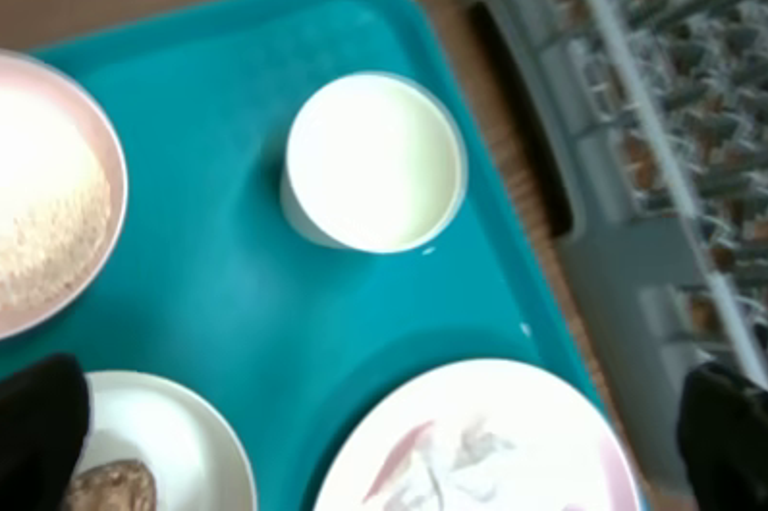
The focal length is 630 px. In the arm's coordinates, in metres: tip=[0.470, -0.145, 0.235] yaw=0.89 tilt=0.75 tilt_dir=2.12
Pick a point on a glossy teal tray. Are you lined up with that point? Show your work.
Glossy teal tray: pixel (288, 324)
Going straight down, the gripper lands at: (240, 339)
Error right in the picture ≈ 0.024 m
Error up in the picture ≈ 0.007 m
Picture right, in the arm's axes = (cos(yaw), sin(yaw)) = (cos(0.89), sin(0.89)) = (0.629, 0.777)
Picture up, in the arm's axes = (-sin(yaw), cos(yaw)) = (-0.777, 0.629)
Move = error right × picture right + error up × picture up = 0.024 × (0.629, 0.777) + 0.007 × (-0.777, 0.629) = (0.010, 0.023) m
Goal = tip + move = (0.470, -0.145) + (0.010, 0.023) = (0.480, -0.122) m
Length of the move = √(0.010² + 0.023²) = 0.025 m
Lined up (within 0.02 m)? 0.025 ≥ 0.02, so no
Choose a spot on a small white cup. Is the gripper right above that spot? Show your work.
Small white cup: pixel (377, 172)
Going straight down, the gripper lands at: (240, 339)
Error right in the picture ≈ 0.048 m
Error up in the picture ≈ 0.074 m
Picture right, in the arm's axes = (cos(yaw), sin(yaw)) = (cos(0.89), sin(0.89)) = (0.629, 0.777)
Picture up, in the arm's axes = (-sin(yaw), cos(yaw)) = (-0.777, 0.629)
Move = error right × picture right + error up × picture up = 0.048 × (0.629, 0.777) + 0.074 × (-0.777, 0.629) = (-0.027, 0.084) m
Goal = tip + move = (0.470, -0.145) + (-0.027, 0.084) = (0.443, -0.061) m
Length of the move = √((-0.027)² + 0.084²) = 0.088 m
Lined up (within 0.02 m)? 0.088 ≥ 0.02, so no
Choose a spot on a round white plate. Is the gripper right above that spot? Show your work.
Round white plate: pixel (485, 436)
Going straight down, the gripper lands at: (240, 339)
Error right in the picture ≈ 0.120 m
Error up in the picture ≈ -0.046 m
Picture right, in the arm's axes = (cos(yaw), sin(yaw)) = (cos(0.89), sin(0.89)) = (0.629, 0.777)
Picture up, in the arm's axes = (-sin(yaw), cos(yaw)) = (-0.777, 0.629)
Move = error right × picture right + error up × picture up = 0.120 × (0.629, 0.777) + (-0.046) × (-0.777, 0.629) = (0.111, 0.064) m
Goal = tip + move = (0.470, -0.145) + (0.111, 0.064) = (0.581, -0.081) m
Length of the move = √(0.111² + 0.064²) = 0.128 m
Lined up (within 0.02 m)? 0.128 ≥ 0.02, so no
